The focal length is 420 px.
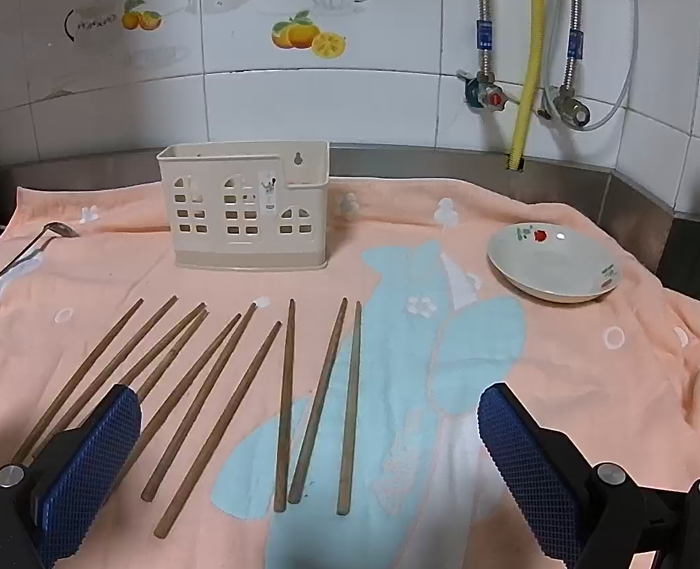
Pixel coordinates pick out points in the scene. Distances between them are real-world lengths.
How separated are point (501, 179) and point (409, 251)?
0.601 ft

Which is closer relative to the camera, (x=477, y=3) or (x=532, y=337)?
(x=532, y=337)

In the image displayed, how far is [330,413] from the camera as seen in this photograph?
12.56 inches

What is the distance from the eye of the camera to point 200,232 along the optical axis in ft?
1.530

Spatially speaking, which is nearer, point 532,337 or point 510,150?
point 532,337

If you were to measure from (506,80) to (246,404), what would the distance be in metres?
0.531

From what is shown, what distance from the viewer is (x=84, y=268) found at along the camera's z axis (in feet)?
1.534

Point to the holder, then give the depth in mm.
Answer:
[250, 211], 451 mm

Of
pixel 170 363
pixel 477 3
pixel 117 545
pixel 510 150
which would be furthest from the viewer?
pixel 510 150

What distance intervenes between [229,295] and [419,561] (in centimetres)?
33.4

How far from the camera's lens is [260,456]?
28.0 centimetres

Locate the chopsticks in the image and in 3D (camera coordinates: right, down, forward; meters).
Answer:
[286, 399], at (-0.050, 0.094, 0.327)

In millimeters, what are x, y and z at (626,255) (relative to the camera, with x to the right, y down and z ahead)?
(379, -35, 477)

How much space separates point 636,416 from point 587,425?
5.8 centimetres

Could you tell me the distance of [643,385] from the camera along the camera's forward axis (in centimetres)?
32.1

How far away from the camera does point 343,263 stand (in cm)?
51.8

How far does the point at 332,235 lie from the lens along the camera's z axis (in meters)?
0.575

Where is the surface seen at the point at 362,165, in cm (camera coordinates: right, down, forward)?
(1.9, -16.4, 56.3)

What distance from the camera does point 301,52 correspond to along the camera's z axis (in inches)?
19.57
